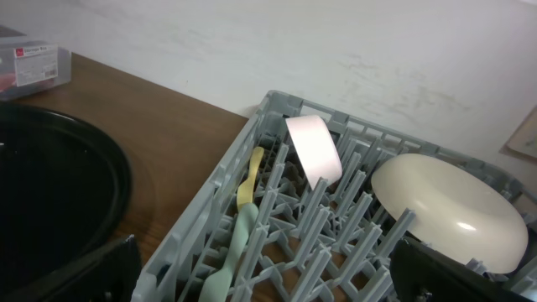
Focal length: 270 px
1. How far to the left or right of where the gripper is pointing is the round tray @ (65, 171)?
Left by 25.0 centimeters
2. How far away does the round tray sit from the point where this was shot?
33.5 centimeters
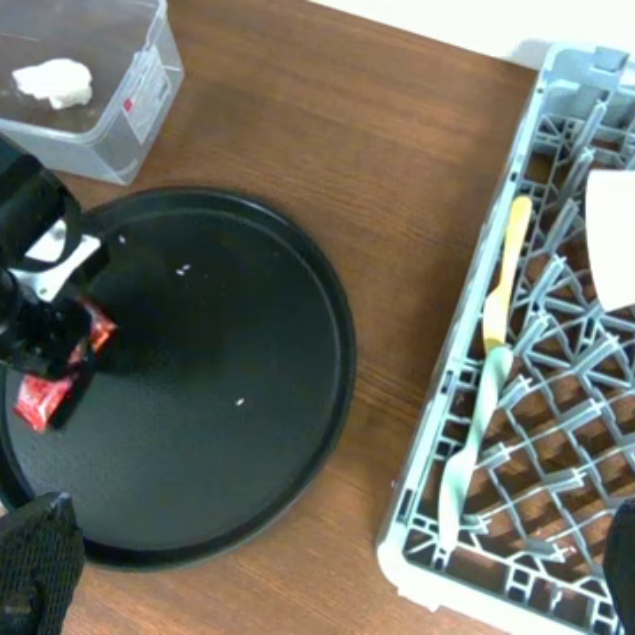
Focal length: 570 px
3. How far to the left or right of where the gripper is pointing is the round tray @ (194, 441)?
Left by 13.7 centimeters
4. How far away does the round tray sit from the point where this was shot?
51.7 centimeters
